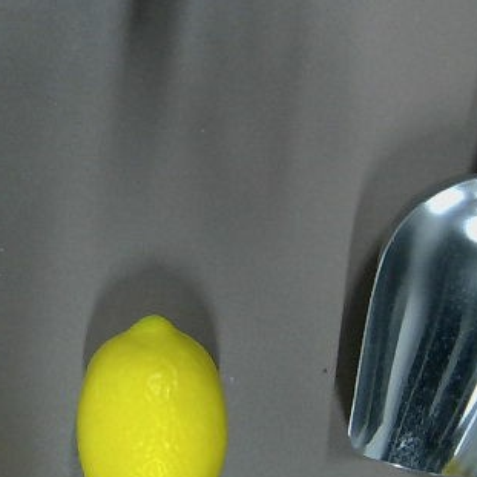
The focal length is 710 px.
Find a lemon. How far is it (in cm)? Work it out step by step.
Pixel: (152, 411)
Opposite edges: (77, 427), (226, 427)
Span in the image = 226 - 77 = 149 px
Real span ≈ 6.1 cm
Depth = focal length × real span / span in the image = 710 × 6.1 / 149 = 29.1 cm
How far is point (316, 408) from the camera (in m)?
0.345
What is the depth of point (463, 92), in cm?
35.2
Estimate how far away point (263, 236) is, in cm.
34.5
